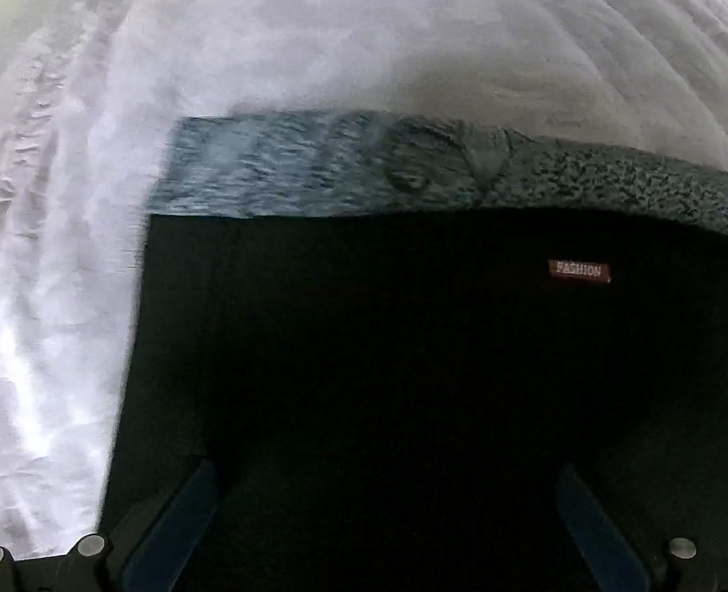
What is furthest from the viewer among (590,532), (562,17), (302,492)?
(562,17)

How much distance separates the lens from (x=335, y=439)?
114 mm

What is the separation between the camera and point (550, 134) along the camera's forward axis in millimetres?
149

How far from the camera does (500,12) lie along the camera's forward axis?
177 mm

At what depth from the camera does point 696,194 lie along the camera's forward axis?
4.77 inches

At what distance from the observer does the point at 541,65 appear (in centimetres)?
16.3

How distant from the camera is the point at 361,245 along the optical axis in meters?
0.13

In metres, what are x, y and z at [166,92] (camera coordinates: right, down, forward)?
(-0.103, -0.108, 0.176)

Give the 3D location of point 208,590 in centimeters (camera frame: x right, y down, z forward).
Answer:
(-5.3, 9.5, 10.2)

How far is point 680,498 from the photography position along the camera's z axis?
0.09 meters

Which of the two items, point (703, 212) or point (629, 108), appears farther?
point (629, 108)

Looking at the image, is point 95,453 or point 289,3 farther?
point 289,3

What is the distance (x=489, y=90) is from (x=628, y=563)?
17.6 cm

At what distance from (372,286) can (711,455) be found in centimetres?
13.4

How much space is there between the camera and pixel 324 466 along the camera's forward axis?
0.11 metres

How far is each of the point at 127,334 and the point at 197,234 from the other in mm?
47

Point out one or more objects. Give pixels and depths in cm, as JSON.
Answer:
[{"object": "pale fleece blanket", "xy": [52, 321], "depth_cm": 14.3}]

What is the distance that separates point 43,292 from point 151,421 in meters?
0.10
